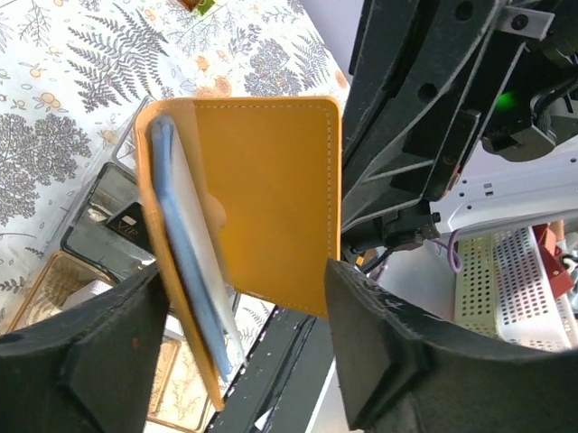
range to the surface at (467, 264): 36.7 inches.
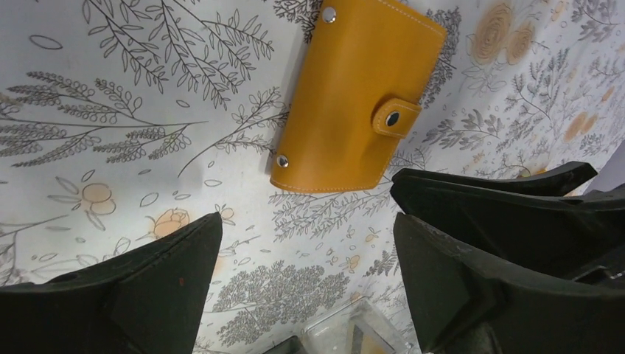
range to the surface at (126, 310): 2.9 inches.
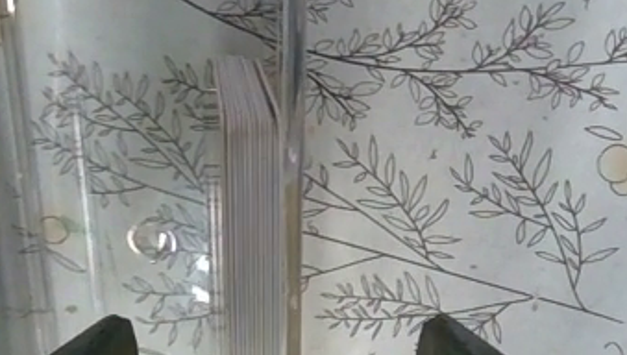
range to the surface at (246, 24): 7.3 inches.
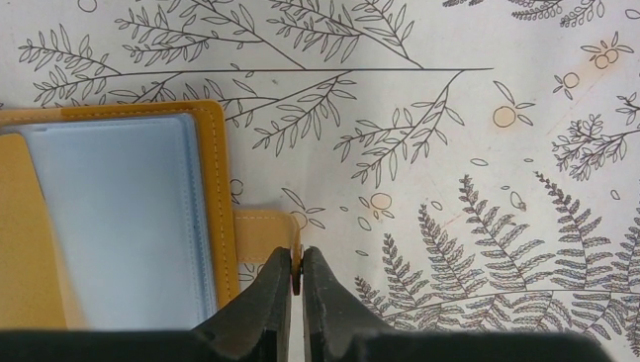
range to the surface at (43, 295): 5.8 inches.
